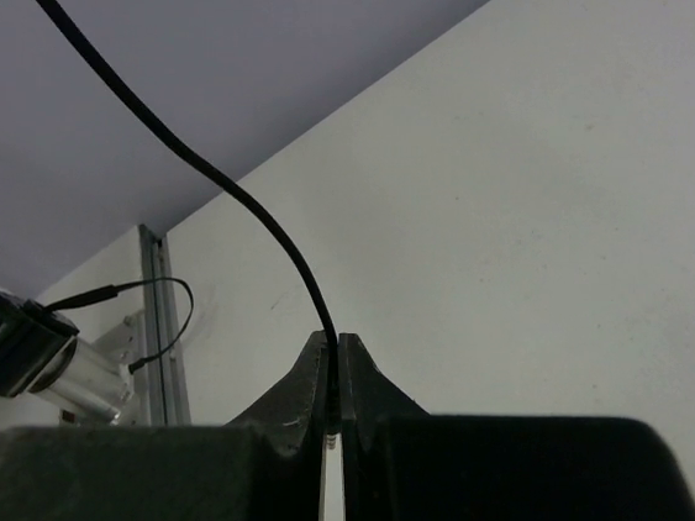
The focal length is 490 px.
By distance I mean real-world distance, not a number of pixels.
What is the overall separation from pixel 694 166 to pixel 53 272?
794 mm

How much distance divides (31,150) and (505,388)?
62.7cm

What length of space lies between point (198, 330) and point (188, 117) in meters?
0.305

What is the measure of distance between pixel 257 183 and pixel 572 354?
45.7cm

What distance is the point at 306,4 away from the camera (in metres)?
0.622

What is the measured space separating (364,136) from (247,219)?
178mm

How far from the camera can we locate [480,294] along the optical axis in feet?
1.271

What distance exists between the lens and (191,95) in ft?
2.096

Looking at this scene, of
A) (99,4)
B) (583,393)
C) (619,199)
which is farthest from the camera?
(99,4)

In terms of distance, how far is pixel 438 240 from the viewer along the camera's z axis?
442 mm

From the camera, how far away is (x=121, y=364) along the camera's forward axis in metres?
0.503

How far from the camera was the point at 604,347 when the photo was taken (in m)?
0.319

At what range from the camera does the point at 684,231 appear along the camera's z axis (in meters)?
0.342

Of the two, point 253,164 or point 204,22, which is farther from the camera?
point 253,164

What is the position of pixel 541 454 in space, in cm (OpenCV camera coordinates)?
(1.3, 1.3, 3.3)

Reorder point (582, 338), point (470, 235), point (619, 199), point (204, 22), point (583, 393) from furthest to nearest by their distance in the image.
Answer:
point (204, 22), point (470, 235), point (619, 199), point (582, 338), point (583, 393)

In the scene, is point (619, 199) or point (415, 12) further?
point (415, 12)

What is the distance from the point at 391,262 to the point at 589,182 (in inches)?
7.07

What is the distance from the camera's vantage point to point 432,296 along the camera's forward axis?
40.7 cm

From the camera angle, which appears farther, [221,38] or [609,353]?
[221,38]

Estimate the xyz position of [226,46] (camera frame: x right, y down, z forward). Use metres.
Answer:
(-0.155, -0.274, 0.619)

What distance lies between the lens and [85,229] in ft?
2.287

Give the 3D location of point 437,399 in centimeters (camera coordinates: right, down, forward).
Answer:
(6.5, 10.0, 34.9)
